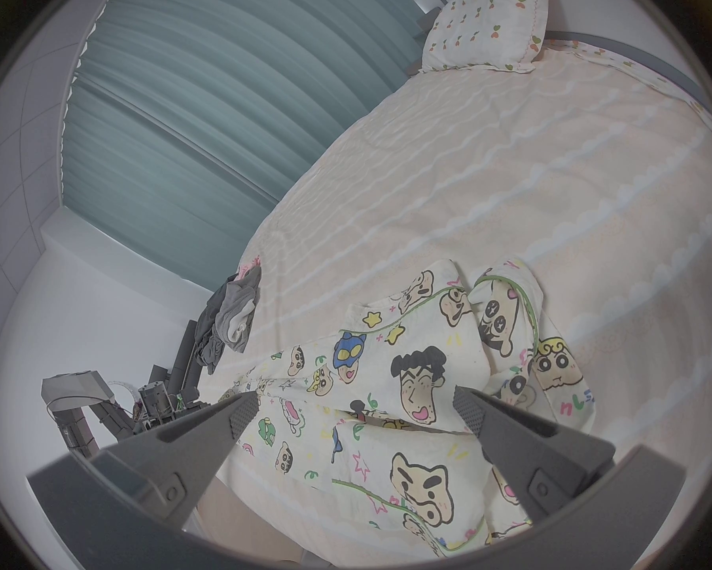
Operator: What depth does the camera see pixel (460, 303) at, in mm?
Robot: approximately 153 mm
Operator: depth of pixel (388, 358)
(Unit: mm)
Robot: approximately 170 mm
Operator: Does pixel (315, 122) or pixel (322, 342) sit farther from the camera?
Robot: pixel (315, 122)
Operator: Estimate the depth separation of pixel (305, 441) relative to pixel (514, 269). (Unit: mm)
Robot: approximately 82 mm
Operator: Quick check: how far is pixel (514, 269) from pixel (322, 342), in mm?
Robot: approximately 241 mm
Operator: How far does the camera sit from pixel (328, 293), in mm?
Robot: approximately 337 mm
